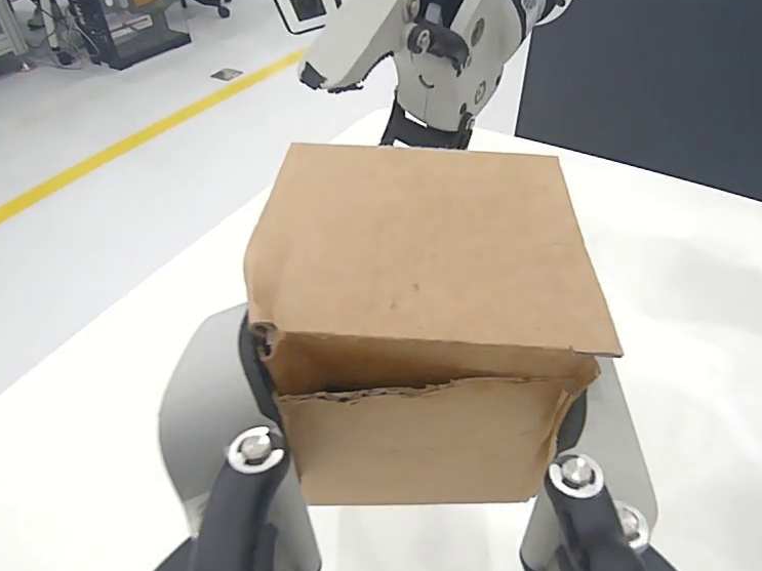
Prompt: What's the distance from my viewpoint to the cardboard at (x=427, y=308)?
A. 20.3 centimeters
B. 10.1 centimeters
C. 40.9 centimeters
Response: B

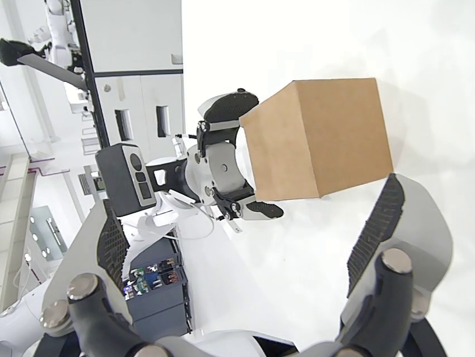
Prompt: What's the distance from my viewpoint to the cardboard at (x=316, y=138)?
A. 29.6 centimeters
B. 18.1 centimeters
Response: B

